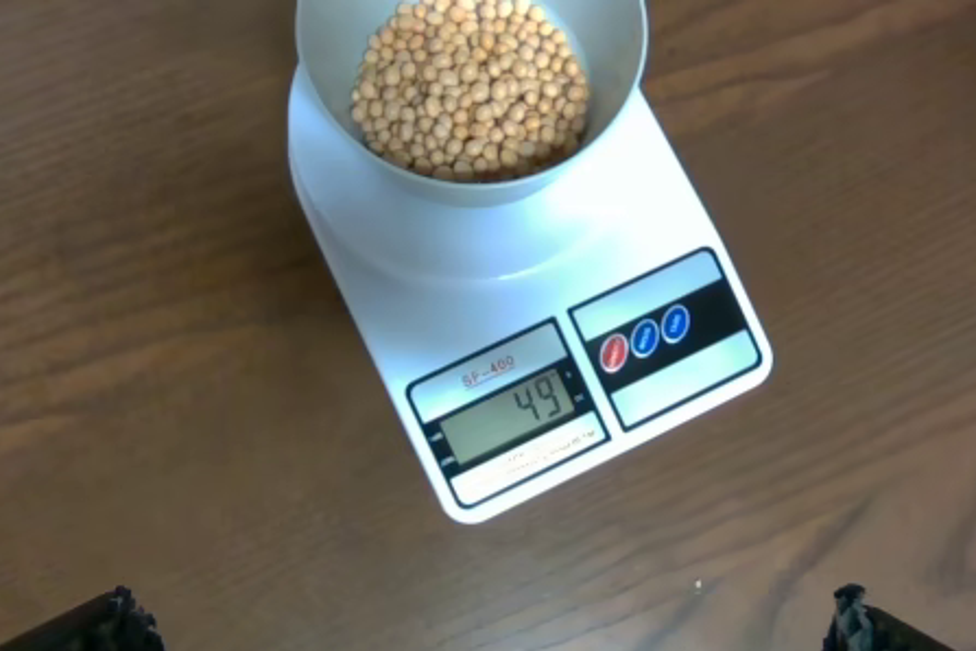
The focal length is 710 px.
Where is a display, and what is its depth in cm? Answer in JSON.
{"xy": [529, 405], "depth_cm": 28.7}
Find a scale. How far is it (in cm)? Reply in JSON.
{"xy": [555, 315], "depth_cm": 28.9}
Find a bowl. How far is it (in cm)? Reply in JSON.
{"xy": [612, 40], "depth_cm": 26.2}
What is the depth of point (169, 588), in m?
0.29
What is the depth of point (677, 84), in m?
0.33
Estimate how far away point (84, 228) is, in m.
0.31
